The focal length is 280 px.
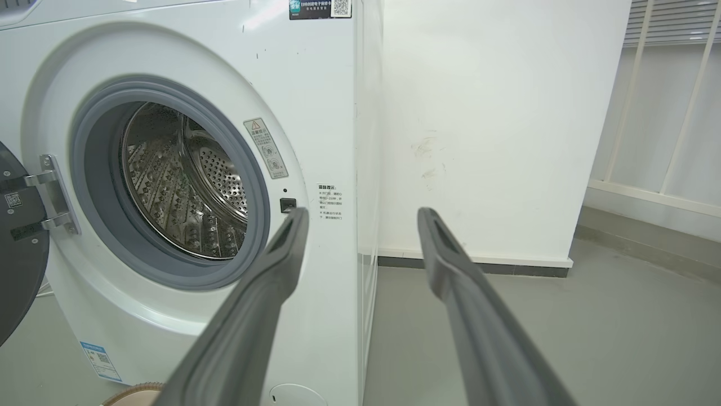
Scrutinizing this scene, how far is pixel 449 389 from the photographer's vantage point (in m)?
0.632

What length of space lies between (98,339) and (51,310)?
1.876 feet

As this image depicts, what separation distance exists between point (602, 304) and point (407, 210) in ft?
2.321

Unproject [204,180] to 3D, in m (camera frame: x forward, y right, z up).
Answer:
(0.862, -0.481, 0.061)

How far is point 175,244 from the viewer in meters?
0.571

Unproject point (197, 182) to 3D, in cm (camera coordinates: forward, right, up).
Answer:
(85.2, -49.6, 5.5)

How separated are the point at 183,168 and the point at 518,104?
40.67 inches

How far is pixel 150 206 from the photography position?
2.247 ft

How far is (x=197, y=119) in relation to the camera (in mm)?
366

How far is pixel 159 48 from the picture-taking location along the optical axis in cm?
34.0

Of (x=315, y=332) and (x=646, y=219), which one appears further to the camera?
(x=646, y=219)

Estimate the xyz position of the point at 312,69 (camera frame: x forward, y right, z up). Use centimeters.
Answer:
(31.0, -5.2, 14.6)

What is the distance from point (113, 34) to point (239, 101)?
0.187 metres

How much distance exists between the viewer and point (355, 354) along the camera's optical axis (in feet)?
1.499

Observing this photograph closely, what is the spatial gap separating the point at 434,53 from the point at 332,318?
0.805 meters

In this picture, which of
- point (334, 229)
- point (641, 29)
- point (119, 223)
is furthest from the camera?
point (641, 29)

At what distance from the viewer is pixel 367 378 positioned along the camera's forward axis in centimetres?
66.7

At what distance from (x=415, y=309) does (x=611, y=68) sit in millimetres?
922

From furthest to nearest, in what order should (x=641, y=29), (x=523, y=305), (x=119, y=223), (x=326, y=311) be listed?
1. (x=641, y=29)
2. (x=523, y=305)
3. (x=119, y=223)
4. (x=326, y=311)

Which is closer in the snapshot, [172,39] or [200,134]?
[172,39]

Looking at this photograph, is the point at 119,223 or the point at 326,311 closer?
the point at 326,311

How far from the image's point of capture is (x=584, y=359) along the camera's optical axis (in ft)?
2.274

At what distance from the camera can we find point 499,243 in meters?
1.017
